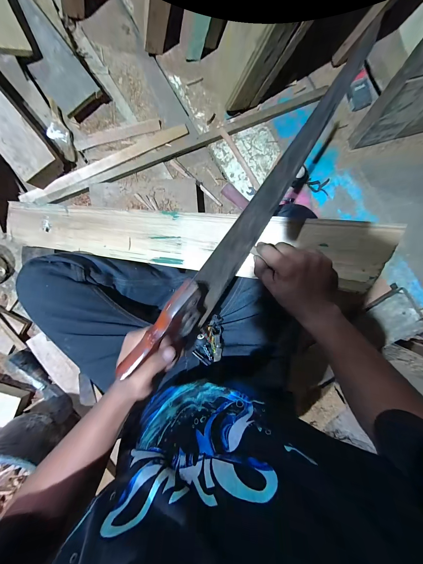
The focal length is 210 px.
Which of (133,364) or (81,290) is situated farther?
(81,290)

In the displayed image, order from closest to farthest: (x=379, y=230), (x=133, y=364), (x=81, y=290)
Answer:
(x=133, y=364) < (x=379, y=230) < (x=81, y=290)

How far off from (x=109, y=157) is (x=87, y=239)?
28.4 cm

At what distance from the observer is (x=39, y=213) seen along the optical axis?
0.492m

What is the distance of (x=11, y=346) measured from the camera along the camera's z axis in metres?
0.583

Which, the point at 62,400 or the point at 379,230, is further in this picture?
the point at 62,400

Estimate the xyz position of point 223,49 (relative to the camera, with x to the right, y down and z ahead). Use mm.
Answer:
(27, -535, 473)

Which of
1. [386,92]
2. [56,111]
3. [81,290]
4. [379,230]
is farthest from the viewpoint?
[56,111]

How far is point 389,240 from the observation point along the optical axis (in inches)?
11.25

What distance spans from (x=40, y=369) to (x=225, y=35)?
0.947m

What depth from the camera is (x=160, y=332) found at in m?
0.254

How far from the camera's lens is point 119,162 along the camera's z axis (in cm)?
58.4

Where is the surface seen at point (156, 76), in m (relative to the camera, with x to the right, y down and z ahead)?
(-0.155, -0.574, 0.574)

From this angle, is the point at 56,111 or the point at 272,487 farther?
the point at 56,111

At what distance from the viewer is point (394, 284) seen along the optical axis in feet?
2.074

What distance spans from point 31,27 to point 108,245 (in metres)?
0.574

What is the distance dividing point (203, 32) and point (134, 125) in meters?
0.281

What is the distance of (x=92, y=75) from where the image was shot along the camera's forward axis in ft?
1.803

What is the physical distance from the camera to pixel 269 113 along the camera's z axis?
59.0 centimetres

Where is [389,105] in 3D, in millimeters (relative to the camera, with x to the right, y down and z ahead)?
(409, -405, 471)

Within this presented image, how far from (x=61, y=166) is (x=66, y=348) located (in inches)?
18.69

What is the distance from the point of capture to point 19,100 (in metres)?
0.547

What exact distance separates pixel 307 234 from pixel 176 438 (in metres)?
0.341
